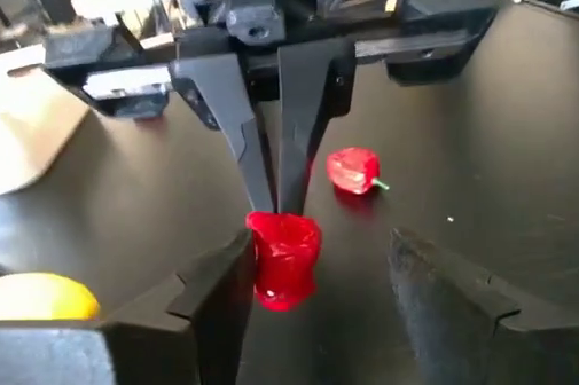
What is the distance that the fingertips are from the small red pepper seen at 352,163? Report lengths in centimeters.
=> 14.9
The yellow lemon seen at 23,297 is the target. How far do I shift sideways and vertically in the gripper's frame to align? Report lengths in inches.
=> left: 5.9; down: 2.6
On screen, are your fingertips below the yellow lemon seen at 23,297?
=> no
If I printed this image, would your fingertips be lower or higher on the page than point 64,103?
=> lower
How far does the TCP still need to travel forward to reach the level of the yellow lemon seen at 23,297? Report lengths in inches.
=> 2.4
